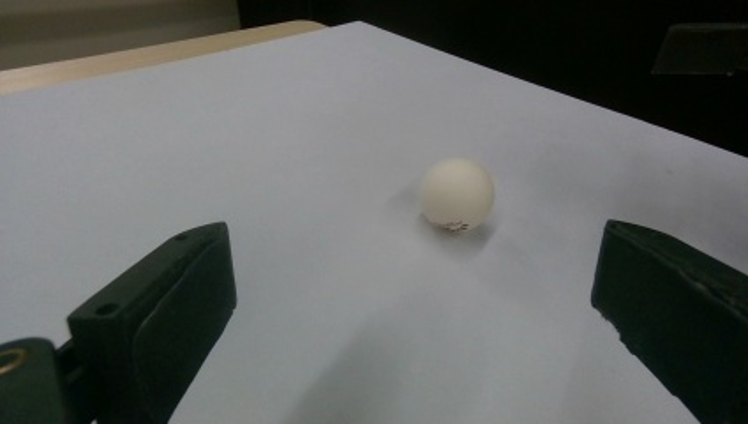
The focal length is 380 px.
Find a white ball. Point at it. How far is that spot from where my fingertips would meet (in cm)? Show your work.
Where the fingertips would meet: at (406, 237), depth: about 11.4 cm
White ball: at (457, 184), depth: about 19.3 cm
Forward = object depth - fingertip depth = 19.3 - 11.4 = 7.9 cm
Right of the fingertips: about 3.2 cm
Down from the fingertips: about -2.1 cm
Total distance = sqrt(forward^2 + right^2 + down^2) = sqrt(7.9^2 + 3.2^2 + (-2.1)^2) = 8.8 cm
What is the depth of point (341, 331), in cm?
16.3
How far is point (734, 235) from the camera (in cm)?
24.6
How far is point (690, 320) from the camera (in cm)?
6.0
